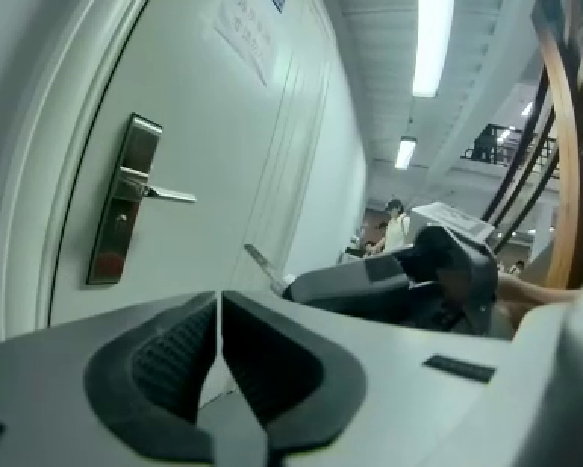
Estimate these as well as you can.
### how far away is the point at (391, 179) from the camera in this shot
Tell me briefly.
The depth is 4.04 m.

### how far away is the point at (349, 246) from the camera in this shot
Tell me briefly.
The depth is 3.48 m.

### how far away is the point at (317, 79) from the camera in this shot
Tell me briefly.
The depth is 1.00 m.

### how far away is the point at (377, 106) from the camera in this shot
Tell me briefly.
The depth is 2.44 m.

### how far away is the point at (411, 73) from the camera in this shot
Tell me briefly.
The depth is 1.78 m.

### how far away is the point at (361, 58) from the camera in this shot
Tell me briefly.
The depth is 1.72 m.

### How far is the point at (302, 150) from where the picture was taken? Tell me briefly.
The point at (302, 150) sits about 1.03 m away.

